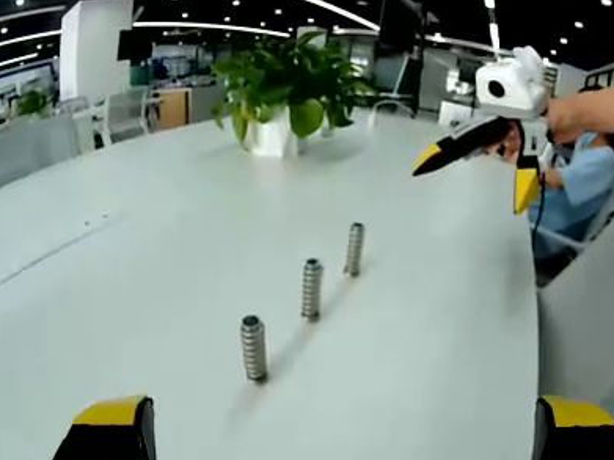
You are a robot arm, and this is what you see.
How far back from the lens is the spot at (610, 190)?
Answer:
About 81.5 centimeters.
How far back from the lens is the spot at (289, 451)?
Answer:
About 17.6 centimeters.
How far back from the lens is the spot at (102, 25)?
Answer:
About 406.3 centimeters.
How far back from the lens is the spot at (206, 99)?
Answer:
About 457.0 centimeters.
